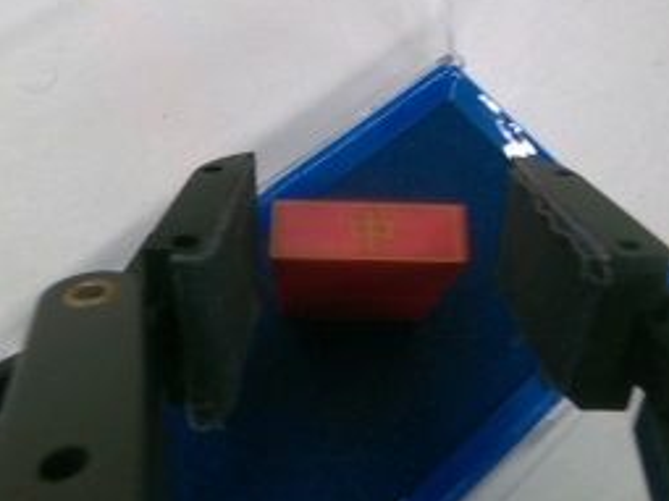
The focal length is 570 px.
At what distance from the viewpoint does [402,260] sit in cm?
9.0

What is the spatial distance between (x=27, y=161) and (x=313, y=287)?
10.4 cm

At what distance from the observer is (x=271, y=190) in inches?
5.46

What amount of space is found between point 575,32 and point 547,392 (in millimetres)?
121

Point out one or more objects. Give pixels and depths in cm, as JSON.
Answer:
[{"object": "small red block", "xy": [371, 255], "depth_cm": 9.0}]

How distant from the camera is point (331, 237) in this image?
9.1cm

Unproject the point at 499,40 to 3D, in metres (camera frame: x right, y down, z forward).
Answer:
(0.053, -0.067, 0.181)

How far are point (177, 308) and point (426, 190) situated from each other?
0.279 feet

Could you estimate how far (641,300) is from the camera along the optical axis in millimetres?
75

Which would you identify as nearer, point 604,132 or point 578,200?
point 578,200

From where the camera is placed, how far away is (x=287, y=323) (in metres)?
0.13

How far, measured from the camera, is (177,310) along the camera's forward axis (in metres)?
0.08

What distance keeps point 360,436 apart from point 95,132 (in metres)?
0.11

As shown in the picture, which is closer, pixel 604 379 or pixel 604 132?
pixel 604 379

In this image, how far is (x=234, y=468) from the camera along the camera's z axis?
0.391ft

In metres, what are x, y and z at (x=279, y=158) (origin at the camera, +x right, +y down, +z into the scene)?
(-0.016, -0.026, 0.163)

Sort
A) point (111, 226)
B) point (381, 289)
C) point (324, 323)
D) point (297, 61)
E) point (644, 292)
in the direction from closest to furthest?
point (644, 292) → point (381, 289) → point (324, 323) → point (111, 226) → point (297, 61)

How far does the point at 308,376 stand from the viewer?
0.13 m
